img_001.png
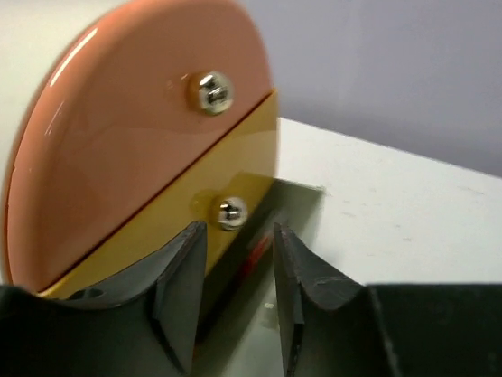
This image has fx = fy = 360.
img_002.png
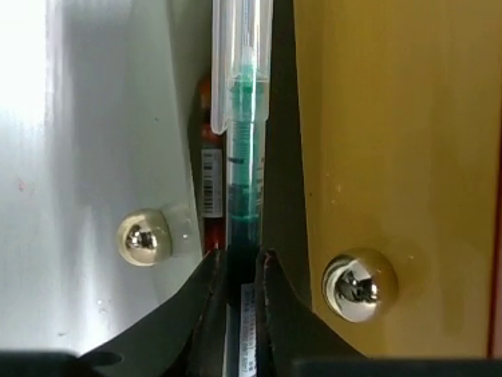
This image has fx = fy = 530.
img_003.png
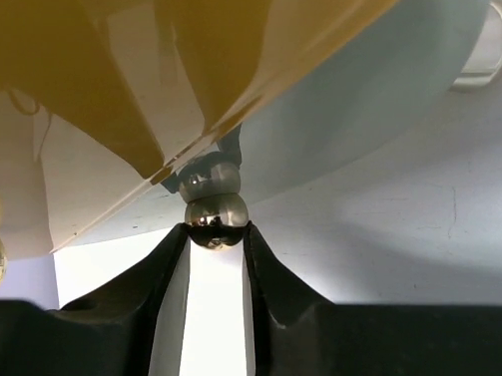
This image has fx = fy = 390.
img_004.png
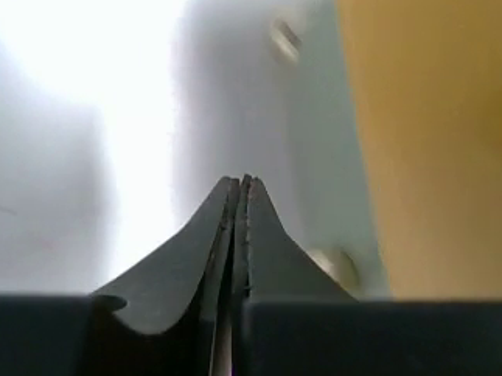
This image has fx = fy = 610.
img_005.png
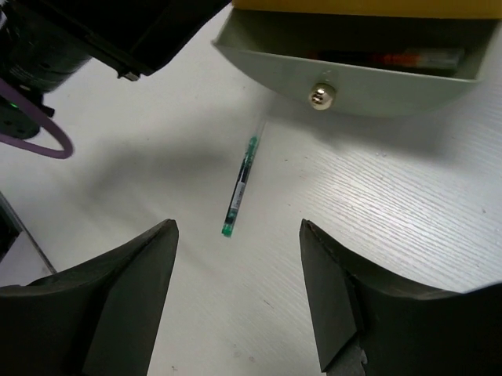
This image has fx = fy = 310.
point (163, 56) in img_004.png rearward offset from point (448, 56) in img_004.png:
11.7 cm.
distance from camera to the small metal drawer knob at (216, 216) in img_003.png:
13.2 cm.
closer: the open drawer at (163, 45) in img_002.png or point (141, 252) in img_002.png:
The open drawer at (163, 45) in img_002.png.
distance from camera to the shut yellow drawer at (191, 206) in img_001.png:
19.4 cm.
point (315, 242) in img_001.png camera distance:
38.1 cm.
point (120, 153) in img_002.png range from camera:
25.5 cm.
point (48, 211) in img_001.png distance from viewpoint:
11.9 cm.
